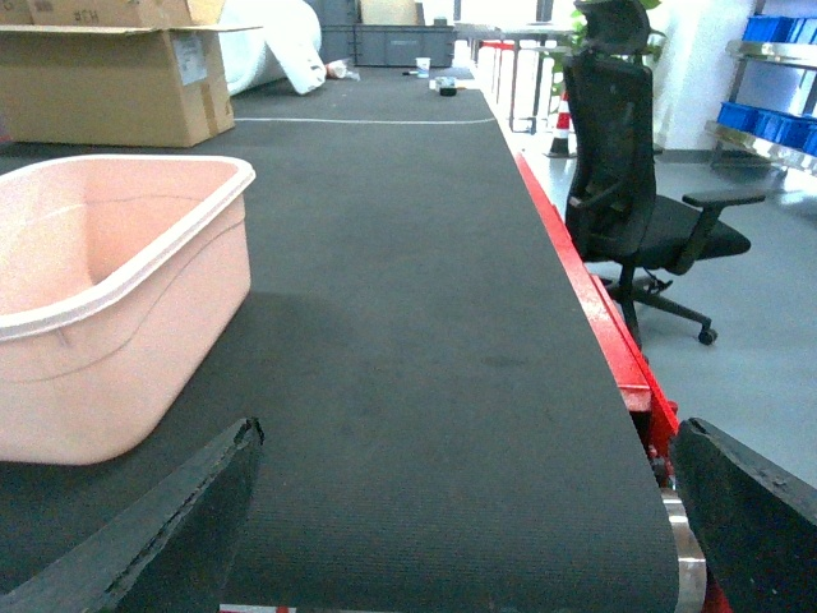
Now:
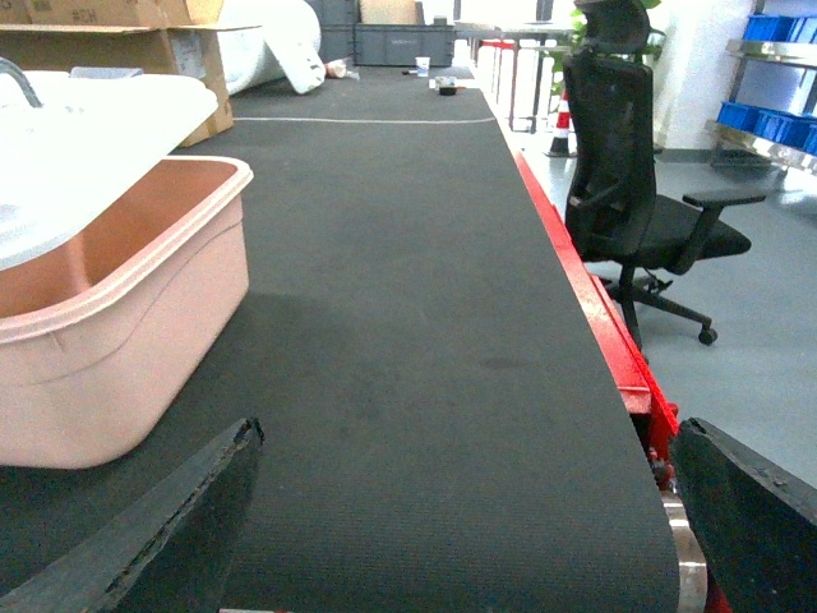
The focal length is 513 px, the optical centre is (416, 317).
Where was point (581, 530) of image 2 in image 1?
[582, 526]
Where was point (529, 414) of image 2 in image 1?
[529, 412]
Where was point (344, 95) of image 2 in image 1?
[344, 95]
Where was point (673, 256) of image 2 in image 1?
[672, 256]
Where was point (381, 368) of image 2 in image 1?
[382, 366]
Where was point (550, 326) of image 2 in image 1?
[551, 325]
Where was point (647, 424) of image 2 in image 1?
[647, 422]
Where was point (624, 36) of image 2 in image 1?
[624, 37]
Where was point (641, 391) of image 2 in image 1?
[641, 389]
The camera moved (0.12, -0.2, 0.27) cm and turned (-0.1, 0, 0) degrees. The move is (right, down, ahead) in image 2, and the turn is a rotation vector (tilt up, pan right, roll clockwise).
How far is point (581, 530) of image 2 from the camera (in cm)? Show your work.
In image 1: (582, 526)
Lens distortion: small
Without the rotation = (582, 526) rotated by (0.1, 0, 0) degrees = (582, 525)
Disparity in y = 525 - 530 = -5 px, too small to triangulate
Depth ≈ 33.6 cm
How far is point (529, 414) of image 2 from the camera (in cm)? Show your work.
In image 1: (529, 412)
Lens distortion: small
Without the rotation = (529, 412) rotated by (0.1, 0, 0) degrees = (529, 411)
Disparity in y = 411 - 414 = -3 px, too small to triangulate
Depth ≈ 42.2 cm
